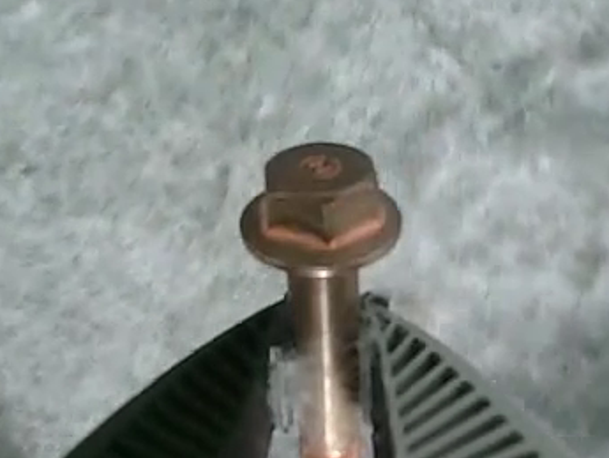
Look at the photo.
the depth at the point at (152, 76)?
21.0 centimeters.
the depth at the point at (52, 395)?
24.4 centimeters.
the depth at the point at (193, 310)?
23.5 centimeters.
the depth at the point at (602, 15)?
20.8 centimeters.
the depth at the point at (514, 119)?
21.7 centimeters.
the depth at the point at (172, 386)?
11.1 centimeters.
